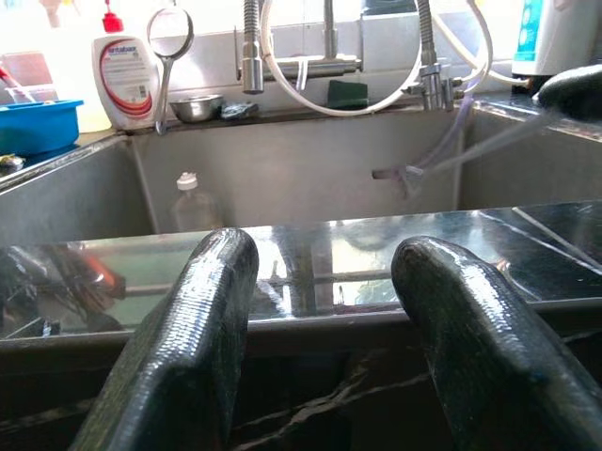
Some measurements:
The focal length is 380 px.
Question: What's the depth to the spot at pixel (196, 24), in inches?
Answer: Around 23in.

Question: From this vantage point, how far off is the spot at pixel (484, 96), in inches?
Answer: Close to 21in.

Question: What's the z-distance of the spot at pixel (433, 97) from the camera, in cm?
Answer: 45cm or so.

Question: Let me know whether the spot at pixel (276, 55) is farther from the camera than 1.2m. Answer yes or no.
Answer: No

